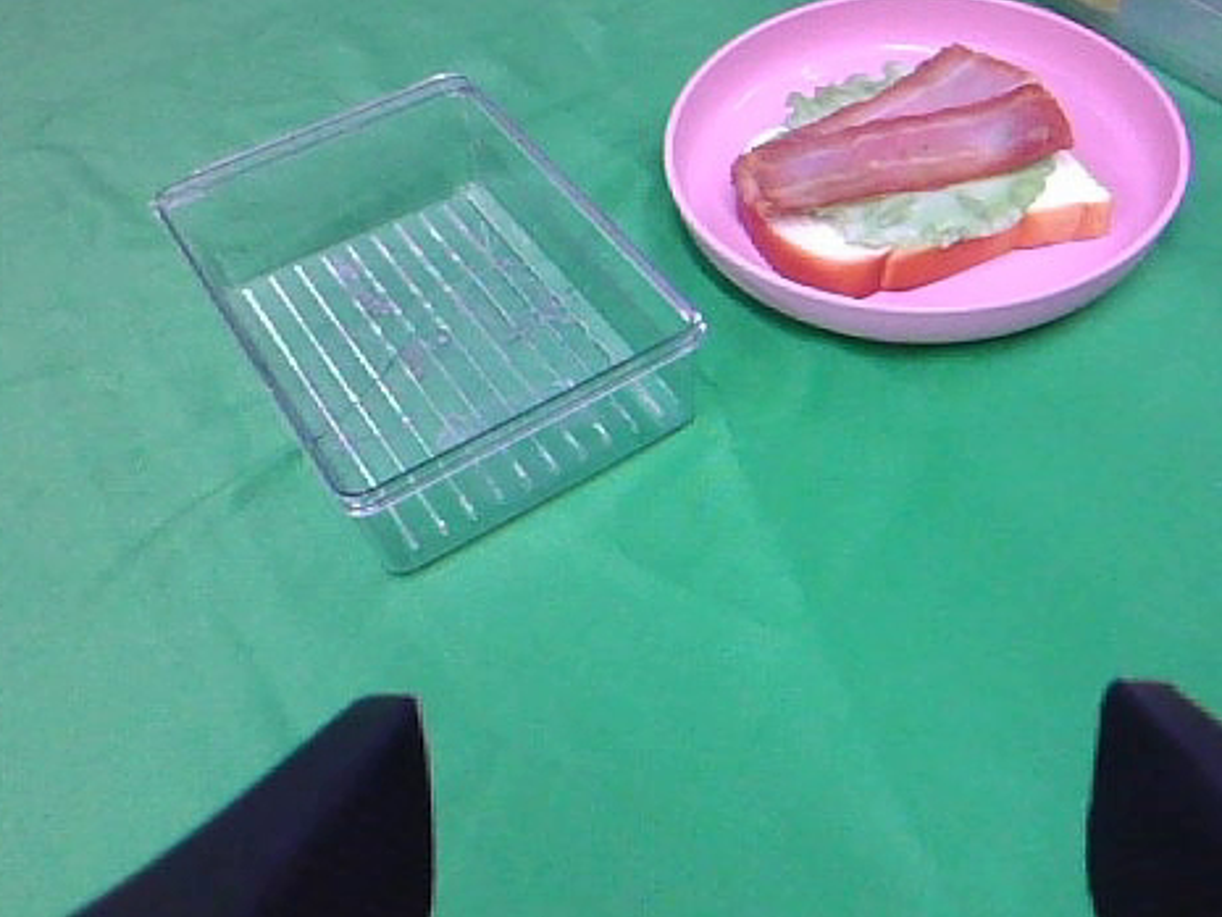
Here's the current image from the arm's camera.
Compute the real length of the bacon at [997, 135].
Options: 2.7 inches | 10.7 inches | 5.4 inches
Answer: 5.4 inches
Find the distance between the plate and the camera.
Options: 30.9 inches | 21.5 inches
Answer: 21.5 inches
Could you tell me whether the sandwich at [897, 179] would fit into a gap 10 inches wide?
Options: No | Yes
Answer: Yes
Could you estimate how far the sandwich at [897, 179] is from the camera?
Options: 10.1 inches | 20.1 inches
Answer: 20.1 inches
